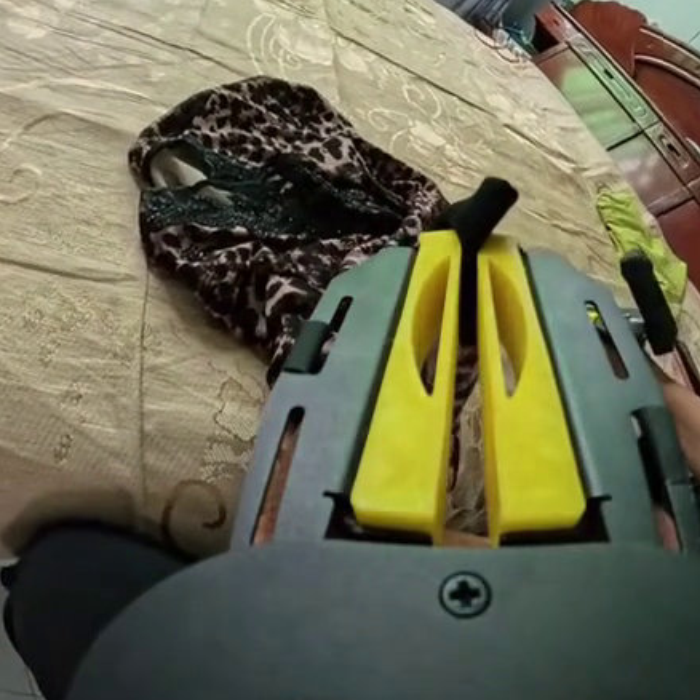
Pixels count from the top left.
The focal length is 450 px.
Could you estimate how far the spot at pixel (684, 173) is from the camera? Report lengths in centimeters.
130.3 cm
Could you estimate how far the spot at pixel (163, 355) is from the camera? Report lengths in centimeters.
39.7 cm
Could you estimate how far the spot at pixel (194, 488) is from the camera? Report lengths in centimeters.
38.0 cm
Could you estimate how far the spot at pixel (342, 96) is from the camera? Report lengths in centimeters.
77.9 cm
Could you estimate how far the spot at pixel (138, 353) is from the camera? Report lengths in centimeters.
38.5 cm
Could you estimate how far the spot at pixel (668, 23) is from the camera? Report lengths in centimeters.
150.2 cm
